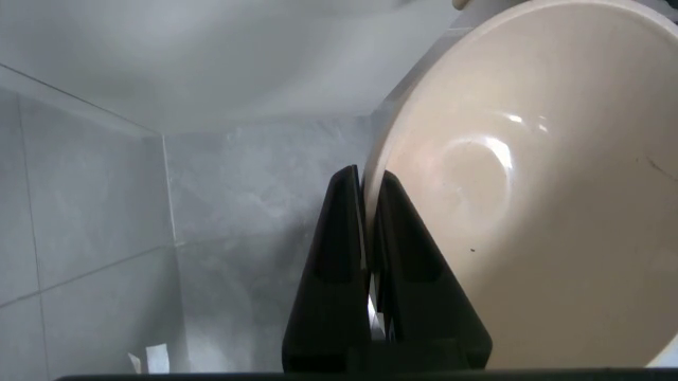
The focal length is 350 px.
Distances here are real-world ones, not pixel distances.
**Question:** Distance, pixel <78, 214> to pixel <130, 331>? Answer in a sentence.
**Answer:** The real-world distance between pixel <78, 214> and pixel <130, 331> is approximately 22.6cm.

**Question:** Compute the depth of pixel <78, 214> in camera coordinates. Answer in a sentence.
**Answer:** The camera is separated from pixel <78, 214> by 45.3cm.

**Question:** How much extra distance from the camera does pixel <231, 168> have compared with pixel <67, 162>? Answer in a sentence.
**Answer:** The depth gap between pixel <67, 162> and the farther pixel <231, 168> is 33.5cm.

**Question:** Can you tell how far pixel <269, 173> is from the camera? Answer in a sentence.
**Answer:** The photo places pixel <269, 173> at a depth of 78.1cm.

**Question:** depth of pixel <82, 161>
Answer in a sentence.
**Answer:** The estimated depth of pixel <82, 161> from the camera is 46.6cm.

